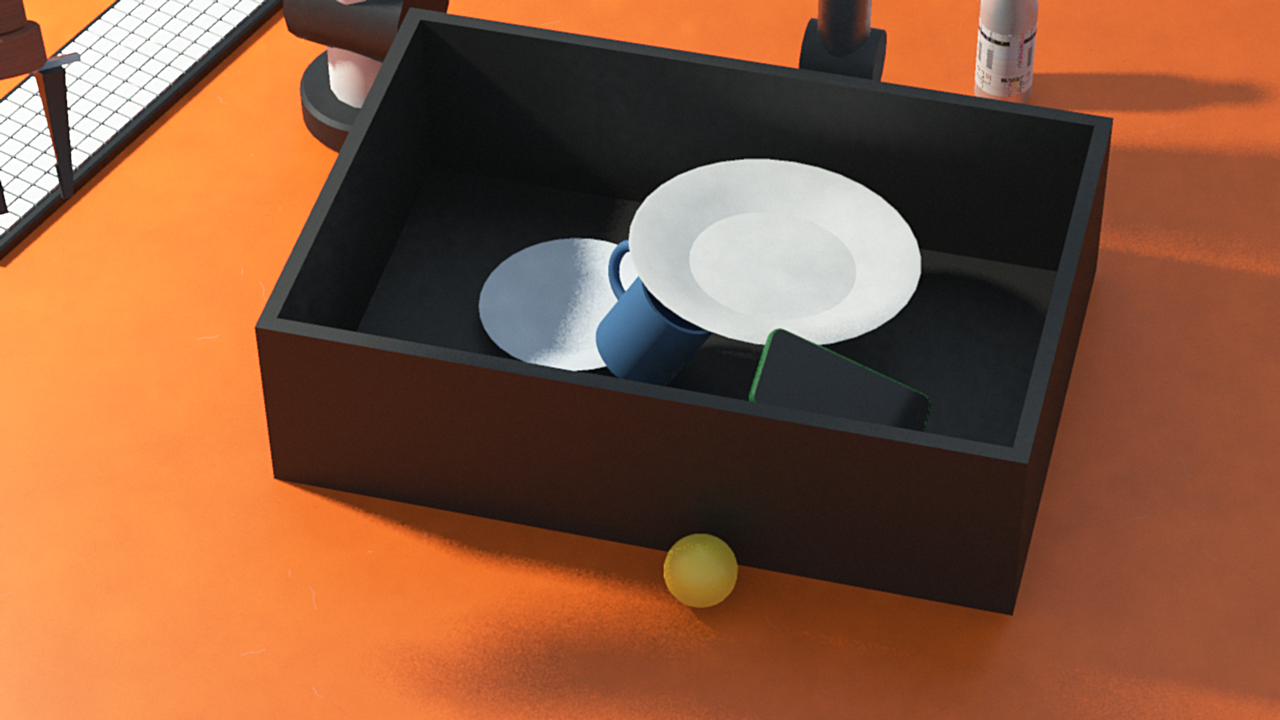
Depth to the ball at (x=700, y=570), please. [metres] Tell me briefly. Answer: About 2.60 m from the camera.
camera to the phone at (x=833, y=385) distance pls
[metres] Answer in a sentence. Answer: The depth is 2.67 m.
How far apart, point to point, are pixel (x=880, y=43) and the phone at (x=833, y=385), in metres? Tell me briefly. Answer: Close to 0.39 m.
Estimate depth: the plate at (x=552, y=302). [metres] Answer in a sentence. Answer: The depth is 2.88 m.
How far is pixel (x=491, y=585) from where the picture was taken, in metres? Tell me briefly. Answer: 2.66 m, roughly.
